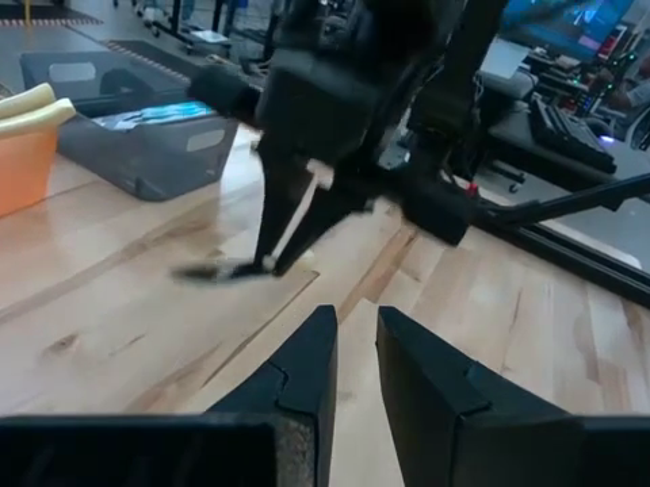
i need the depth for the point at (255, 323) Approximately 32.8 centimetres.
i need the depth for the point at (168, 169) Approximately 41.2 centimetres.
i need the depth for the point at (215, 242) Approximately 40.0 centimetres.
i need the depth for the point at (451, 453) Approximately 6.3 centimetres.
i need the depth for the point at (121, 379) Approximately 25.5 centimetres.
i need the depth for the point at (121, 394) Approximately 24.8 centimetres.
